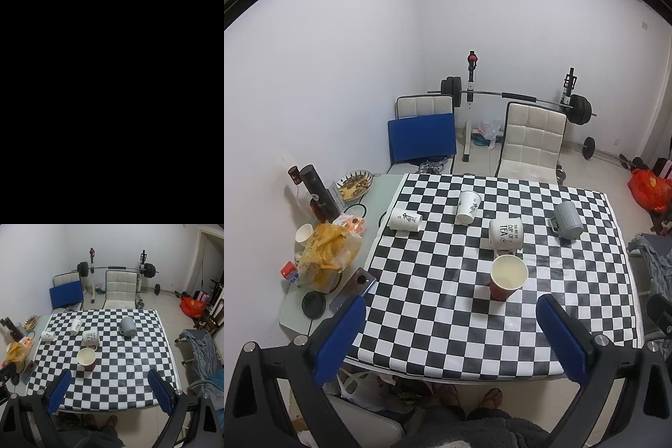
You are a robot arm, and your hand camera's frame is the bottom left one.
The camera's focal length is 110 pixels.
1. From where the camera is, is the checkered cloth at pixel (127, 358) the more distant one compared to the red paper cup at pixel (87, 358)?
Yes.
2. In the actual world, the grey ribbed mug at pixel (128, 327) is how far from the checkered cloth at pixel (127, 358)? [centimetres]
Roughly 18.4 cm.
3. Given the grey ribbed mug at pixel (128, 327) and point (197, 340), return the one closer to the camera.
The grey ribbed mug at pixel (128, 327).
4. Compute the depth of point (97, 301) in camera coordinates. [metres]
Roughly 2.136 m.
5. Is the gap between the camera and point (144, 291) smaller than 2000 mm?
No.
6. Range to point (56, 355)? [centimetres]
Roughly 57.9 cm.
